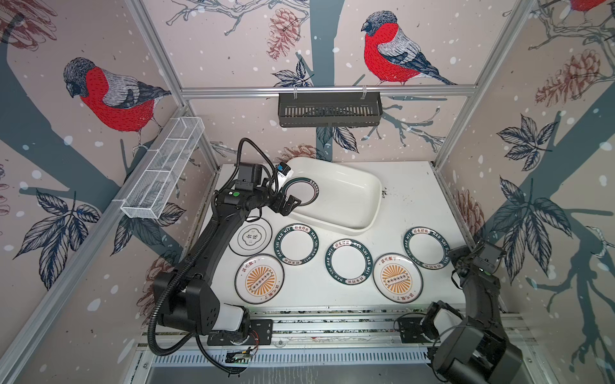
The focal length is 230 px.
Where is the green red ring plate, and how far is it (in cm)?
(313, 183), 113.0 cm
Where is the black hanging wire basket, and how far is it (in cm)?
(295, 108), 96.2 cm
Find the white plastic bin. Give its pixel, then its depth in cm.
(349, 202), 106.6 cm
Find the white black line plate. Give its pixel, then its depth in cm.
(251, 238), 96.4 cm
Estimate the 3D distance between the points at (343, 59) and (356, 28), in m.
0.11
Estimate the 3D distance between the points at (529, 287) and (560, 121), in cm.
50.5
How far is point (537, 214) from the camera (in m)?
0.69
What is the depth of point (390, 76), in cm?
93.2
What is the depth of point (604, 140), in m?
0.52
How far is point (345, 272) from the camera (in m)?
0.87
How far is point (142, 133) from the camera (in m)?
0.78
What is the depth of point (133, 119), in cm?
73.9
